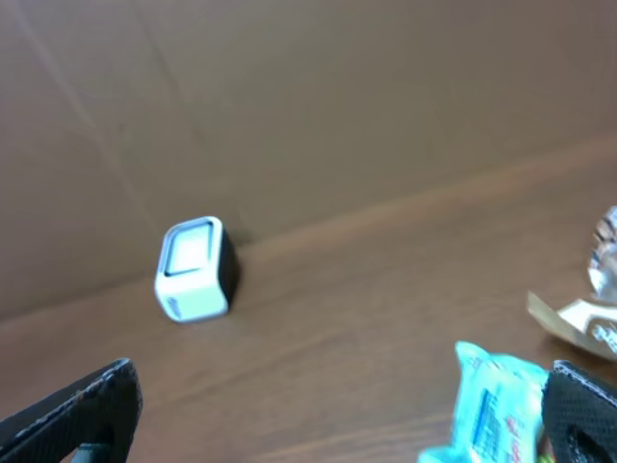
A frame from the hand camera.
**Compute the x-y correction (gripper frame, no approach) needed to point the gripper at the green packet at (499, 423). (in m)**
Right 0.114 m, then down 0.179 m.

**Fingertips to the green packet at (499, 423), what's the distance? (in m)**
0.255 m.

